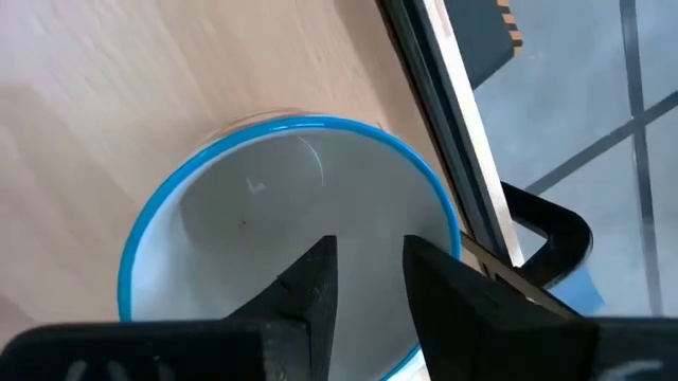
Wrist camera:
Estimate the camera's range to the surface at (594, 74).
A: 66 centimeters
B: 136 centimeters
B
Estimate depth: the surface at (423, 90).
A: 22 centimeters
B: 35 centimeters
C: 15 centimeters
A
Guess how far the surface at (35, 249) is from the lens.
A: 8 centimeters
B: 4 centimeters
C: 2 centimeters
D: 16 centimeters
D
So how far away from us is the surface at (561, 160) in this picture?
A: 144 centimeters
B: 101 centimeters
A
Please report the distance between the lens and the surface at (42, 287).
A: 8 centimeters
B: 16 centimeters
B
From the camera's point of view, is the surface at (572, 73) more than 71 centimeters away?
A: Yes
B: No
A
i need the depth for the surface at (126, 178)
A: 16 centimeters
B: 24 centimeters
A
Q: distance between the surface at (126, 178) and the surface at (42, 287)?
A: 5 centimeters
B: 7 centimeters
B
